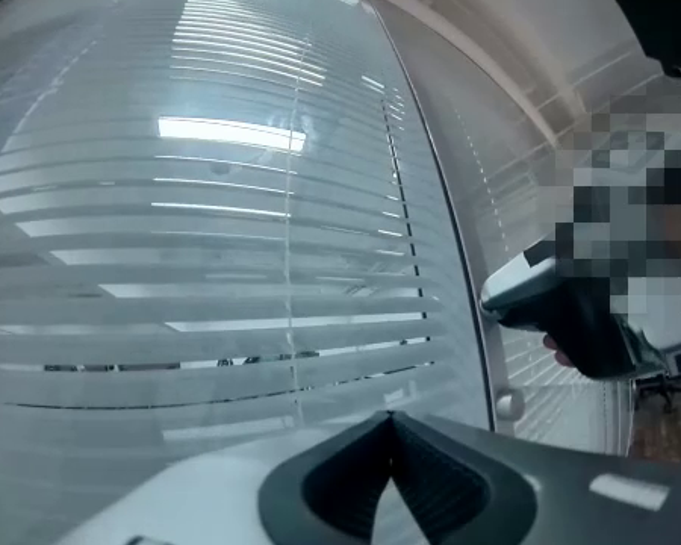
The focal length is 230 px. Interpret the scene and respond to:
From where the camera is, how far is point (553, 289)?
113mm

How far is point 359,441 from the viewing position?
0.07 meters

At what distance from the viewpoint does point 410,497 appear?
6.9 cm

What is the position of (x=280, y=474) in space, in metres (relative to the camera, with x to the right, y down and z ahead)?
(-0.021, 0.059, 0.054)

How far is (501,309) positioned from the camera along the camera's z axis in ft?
0.52

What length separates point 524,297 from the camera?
0.13 meters

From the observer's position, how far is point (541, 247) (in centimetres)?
12.2

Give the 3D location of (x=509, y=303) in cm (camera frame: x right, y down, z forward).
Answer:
(12.7, 2.1, 14.2)

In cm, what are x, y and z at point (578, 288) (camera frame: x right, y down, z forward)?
(15.4, 0.5, 9.9)

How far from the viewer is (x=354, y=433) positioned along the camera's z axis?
0.255 feet

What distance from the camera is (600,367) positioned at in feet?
0.29

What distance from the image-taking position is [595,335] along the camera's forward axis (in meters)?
0.09
